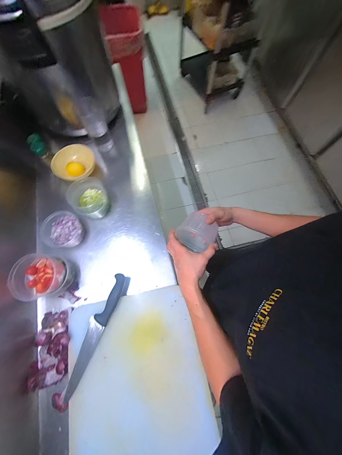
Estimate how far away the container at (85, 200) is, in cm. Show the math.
Opposite edges: (65, 198), (109, 198)
Real size ~ 15.0 cm
Size in pixels = 109 - 65 = 44 px
Focal length ~ 170 px
Depth = focal length * real size / size in pixels = 170 * 15.0 / 44 = 58.0 cm
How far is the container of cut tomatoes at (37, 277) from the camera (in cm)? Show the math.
Opposite edges: (7, 279), (66, 278)
Real size ~ 16.2 cm
Size in pixels = sqrt((66 - 7)**2 + (279 - 278)**2) = 59 px
Depth = focal length * real size / size in pixels = 170 * 16.2 / 59 = 46.7 cm
